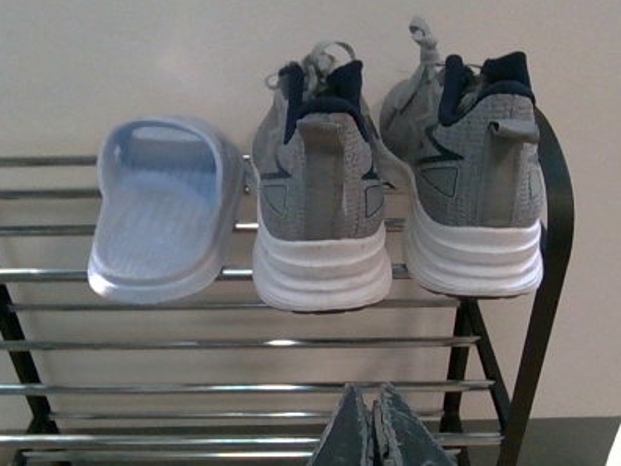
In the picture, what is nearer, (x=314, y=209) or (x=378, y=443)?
(x=378, y=443)

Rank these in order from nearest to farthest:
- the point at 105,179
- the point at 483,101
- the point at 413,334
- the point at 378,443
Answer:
the point at 378,443
the point at 483,101
the point at 105,179
the point at 413,334

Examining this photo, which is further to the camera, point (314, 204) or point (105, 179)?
point (105, 179)

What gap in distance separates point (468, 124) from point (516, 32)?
243 millimetres

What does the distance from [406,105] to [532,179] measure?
137mm

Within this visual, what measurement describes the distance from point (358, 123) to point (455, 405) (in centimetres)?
47.2

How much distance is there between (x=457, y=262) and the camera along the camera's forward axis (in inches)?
13.19

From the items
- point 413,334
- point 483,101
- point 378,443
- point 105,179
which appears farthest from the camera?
point 413,334

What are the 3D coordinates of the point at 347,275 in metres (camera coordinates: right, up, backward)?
(0.020, -0.023, -0.339)

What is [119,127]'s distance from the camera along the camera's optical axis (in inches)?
17.70

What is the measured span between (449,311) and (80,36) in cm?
44.1

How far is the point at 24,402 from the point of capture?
74.6 cm

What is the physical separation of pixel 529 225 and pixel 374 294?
0.298ft

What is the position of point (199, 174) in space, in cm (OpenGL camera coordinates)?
(-8.1, 4.2, -46.4)

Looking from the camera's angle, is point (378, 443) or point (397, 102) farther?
point (397, 102)

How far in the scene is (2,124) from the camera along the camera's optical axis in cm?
54.5

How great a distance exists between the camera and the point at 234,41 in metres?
0.515

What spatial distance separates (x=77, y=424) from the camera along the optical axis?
0.753 m

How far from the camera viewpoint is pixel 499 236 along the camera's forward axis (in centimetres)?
32.3

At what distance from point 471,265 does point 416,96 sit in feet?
0.459

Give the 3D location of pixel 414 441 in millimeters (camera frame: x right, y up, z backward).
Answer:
(14, -28, -81)

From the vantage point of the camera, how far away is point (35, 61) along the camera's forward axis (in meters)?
0.520

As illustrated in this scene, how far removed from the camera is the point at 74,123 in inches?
21.54
